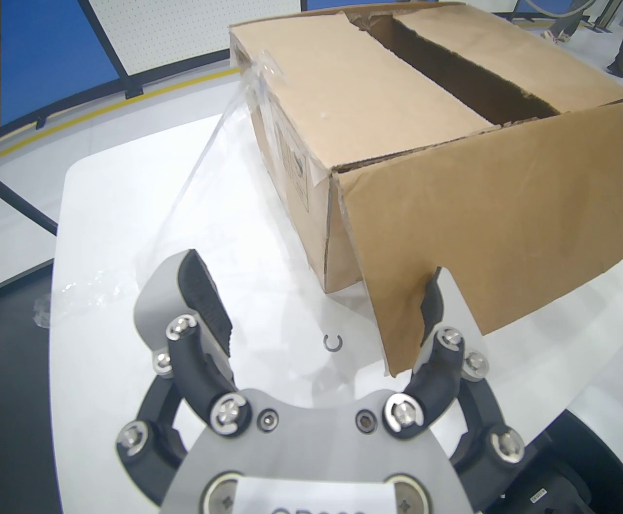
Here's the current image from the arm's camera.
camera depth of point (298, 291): 9.9 in
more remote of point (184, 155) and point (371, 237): point (184, 155)
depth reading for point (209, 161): 13.9 in
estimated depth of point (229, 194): 12.6 in
